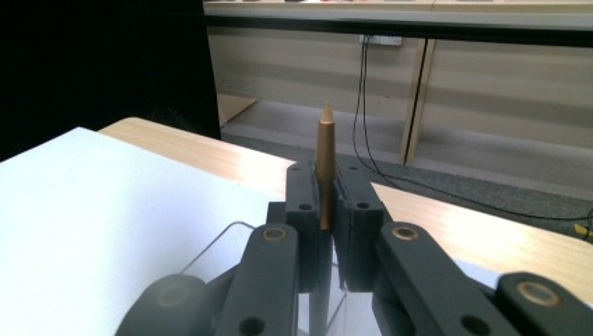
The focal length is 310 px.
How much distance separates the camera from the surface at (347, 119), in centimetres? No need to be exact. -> 167 centimetres, roughly.
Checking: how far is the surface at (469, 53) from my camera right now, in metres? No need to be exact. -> It's roughly 1.16 metres from the lens.
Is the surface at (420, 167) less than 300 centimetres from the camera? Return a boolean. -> true
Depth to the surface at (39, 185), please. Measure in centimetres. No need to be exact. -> 43 centimetres, roughly.
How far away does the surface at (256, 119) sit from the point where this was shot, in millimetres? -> 2054 millimetres.
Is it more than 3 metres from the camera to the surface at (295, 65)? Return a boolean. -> false
